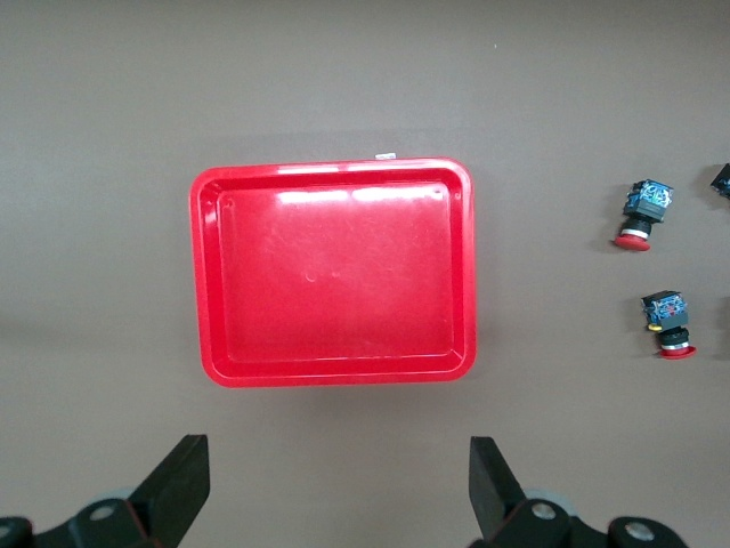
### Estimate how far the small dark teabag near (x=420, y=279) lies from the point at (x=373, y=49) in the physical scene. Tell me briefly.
There isn't a small dark teabag in this view.

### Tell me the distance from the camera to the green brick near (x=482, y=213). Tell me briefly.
I can't spot any green brick.

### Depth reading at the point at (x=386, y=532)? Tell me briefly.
The camera is 23.6 in from the point at (x=386, y=532).

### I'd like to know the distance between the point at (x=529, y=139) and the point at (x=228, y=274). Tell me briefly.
Looks like 16.2 in.

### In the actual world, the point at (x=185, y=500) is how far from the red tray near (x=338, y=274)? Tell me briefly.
The distance is about 17.2 in.

